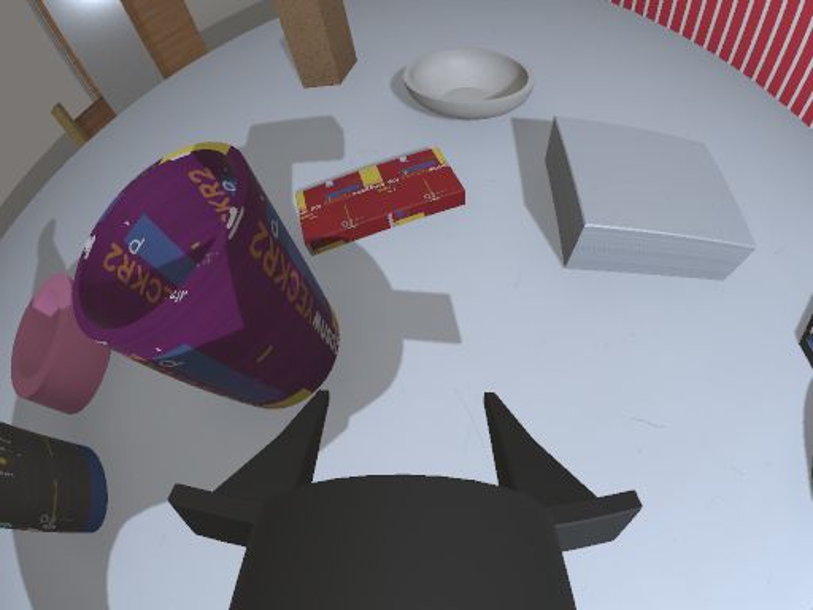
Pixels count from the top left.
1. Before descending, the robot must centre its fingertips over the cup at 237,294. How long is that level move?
roughly 92 millimeters
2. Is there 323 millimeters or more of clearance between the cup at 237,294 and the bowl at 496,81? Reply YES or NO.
NO
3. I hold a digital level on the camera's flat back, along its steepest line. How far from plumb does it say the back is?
roughly 63°
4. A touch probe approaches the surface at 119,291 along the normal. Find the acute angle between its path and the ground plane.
roughly 1°
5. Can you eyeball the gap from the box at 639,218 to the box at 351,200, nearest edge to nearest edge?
roughly 59 millimeters
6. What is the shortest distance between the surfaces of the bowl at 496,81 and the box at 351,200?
roughly 33 millimeters
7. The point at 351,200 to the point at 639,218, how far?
roughly 167 millimeters
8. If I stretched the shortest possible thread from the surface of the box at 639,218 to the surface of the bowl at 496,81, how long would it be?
roughly 39 millimeters
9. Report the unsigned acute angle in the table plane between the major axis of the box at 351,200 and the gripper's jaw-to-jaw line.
roughly 19°
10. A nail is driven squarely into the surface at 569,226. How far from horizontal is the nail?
roughly 0°
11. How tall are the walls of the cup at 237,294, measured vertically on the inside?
roughly 107 millimeters
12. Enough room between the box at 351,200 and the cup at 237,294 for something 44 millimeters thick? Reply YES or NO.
NO
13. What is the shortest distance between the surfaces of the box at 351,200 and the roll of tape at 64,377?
roughly 179 millimeters
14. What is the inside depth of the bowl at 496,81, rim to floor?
roughly 29 millimeters
